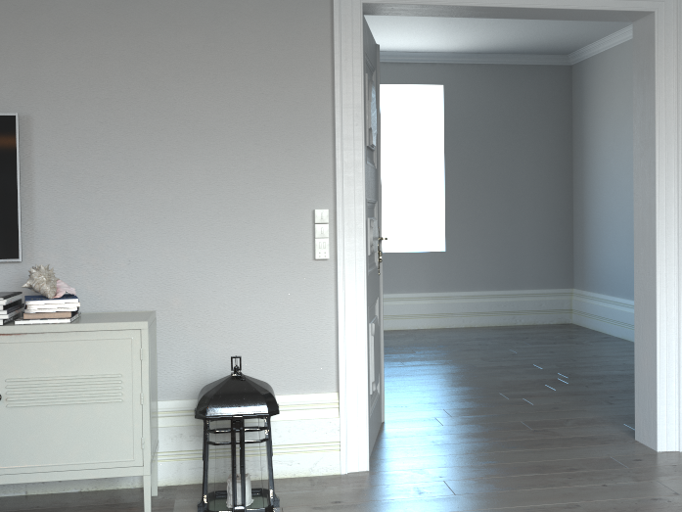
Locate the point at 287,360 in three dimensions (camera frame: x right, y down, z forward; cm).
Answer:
(-23, 46, 382)

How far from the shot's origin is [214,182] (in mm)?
3749

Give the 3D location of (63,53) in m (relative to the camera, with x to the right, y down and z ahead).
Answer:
(-1.15, -0.84, 3.65)

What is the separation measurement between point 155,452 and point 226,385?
1.38ft

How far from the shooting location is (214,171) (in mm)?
3749

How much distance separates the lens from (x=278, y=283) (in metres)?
3.80

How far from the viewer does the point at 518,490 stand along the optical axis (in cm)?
354

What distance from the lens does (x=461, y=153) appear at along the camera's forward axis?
8.67m

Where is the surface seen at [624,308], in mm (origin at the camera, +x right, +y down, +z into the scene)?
(2544, 474, 7693)

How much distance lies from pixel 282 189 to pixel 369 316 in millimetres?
848

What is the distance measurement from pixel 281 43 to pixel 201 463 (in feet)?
6.03

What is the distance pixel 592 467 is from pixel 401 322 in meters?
4.82

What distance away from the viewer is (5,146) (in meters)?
3.60

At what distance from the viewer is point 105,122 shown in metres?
3.68

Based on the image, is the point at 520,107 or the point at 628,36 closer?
the point at 628,36

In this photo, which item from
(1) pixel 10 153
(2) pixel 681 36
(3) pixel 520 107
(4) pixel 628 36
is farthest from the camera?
(3) pixel 520 107

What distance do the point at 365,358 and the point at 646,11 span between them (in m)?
2.07

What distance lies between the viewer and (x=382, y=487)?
3640mm

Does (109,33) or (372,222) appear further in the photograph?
(372,222)

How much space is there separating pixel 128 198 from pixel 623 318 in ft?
17.4

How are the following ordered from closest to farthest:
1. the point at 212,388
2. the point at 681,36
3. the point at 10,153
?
1. the point at 212,388
2. the point at 10,153
3. the point at 681,36

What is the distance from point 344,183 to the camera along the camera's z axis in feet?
12.5

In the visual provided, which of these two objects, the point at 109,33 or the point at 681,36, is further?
the point at 681,36
